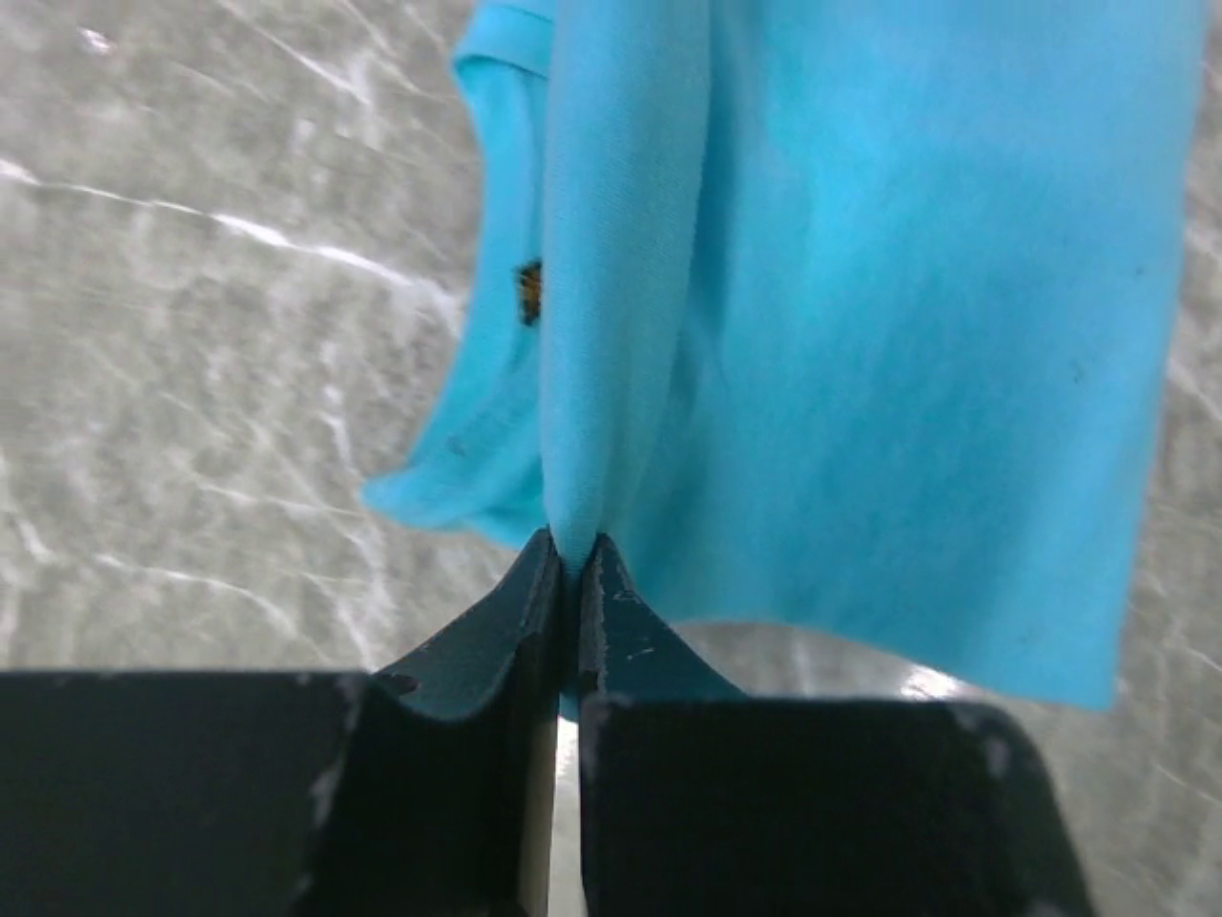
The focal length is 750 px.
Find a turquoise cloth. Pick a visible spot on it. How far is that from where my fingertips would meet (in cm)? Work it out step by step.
Where the fingertips would meet: pixel (578, 552), depth ≈ 14.9 cm
Turquoise cloth: pixel (837, 367), depth ≈ 19.8 cm
Ahead = object depth - fingertip depth = 19.8 - 14.9 = 4.9 cm
Right of the fingertips ≈ 6.7 cm
Down from the fingertips ≈ -4.3 cm
Total distance = sqrt(ahead^2 + right^2 + down^2) = sqrt(4.9^2 + 6.7^2 + (-4.3)^2) = 9.3 cm
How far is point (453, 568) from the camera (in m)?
0.25
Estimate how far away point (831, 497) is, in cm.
20.7
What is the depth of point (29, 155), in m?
0.28
